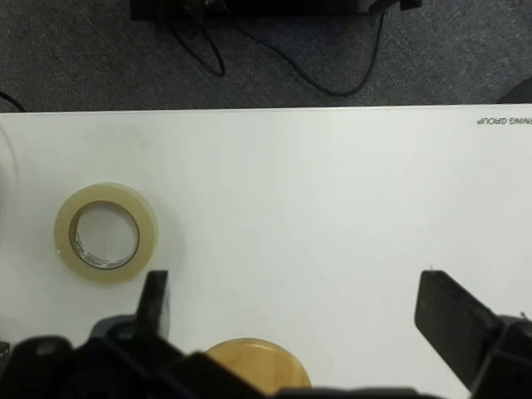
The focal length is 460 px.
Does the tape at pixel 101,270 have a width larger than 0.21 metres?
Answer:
No
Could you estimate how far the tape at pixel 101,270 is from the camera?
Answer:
52.7 centimetres
